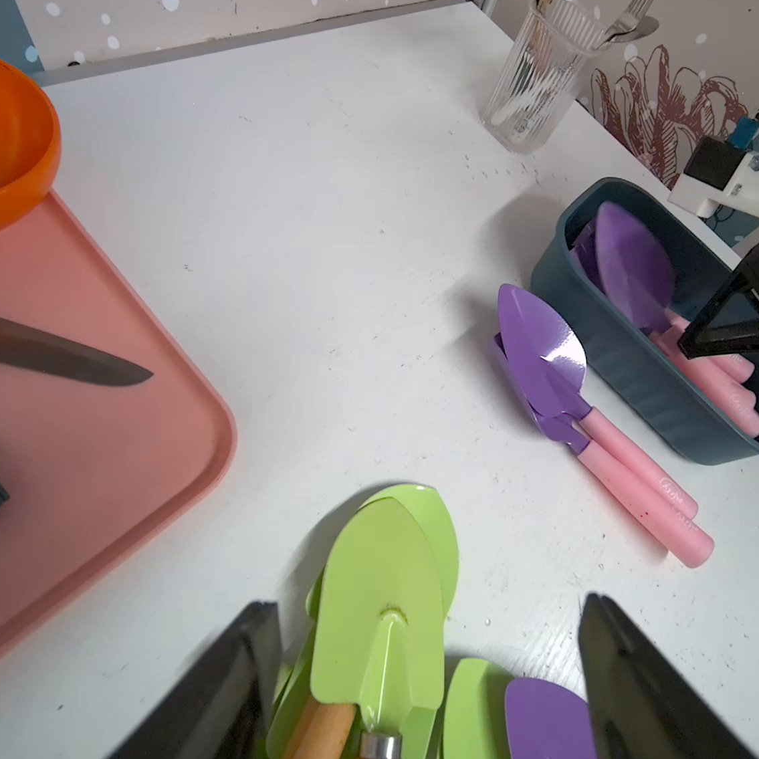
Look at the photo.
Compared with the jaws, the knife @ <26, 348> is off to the left.
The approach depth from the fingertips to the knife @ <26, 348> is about 0.15 metres.
